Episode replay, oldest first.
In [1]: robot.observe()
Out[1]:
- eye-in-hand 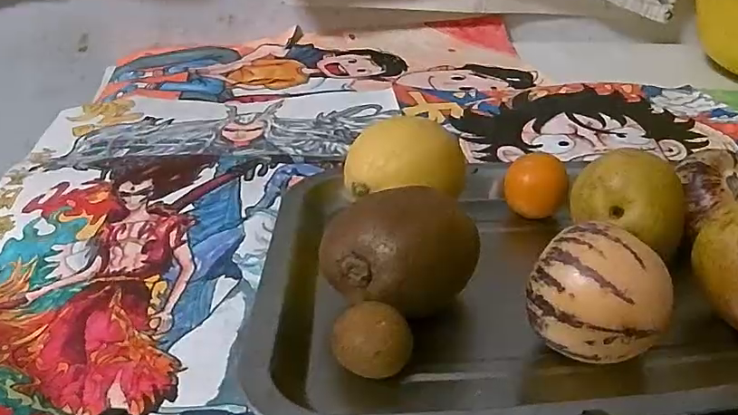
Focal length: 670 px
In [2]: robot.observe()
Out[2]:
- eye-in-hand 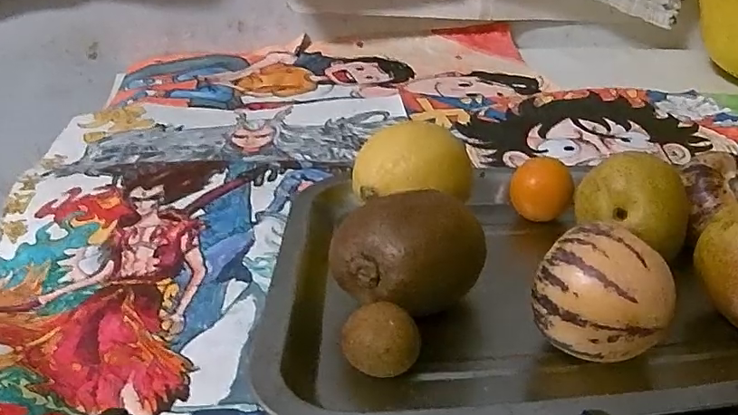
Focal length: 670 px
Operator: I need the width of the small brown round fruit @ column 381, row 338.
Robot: 2.8 cm.
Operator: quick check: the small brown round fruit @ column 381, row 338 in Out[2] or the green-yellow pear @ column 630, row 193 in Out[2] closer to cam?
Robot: The small brown round fruit.
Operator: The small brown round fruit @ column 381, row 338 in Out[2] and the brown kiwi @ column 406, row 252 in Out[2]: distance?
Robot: 3.6 cm.
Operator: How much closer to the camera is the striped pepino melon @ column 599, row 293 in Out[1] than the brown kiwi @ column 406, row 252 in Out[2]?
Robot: 3.8 cm.
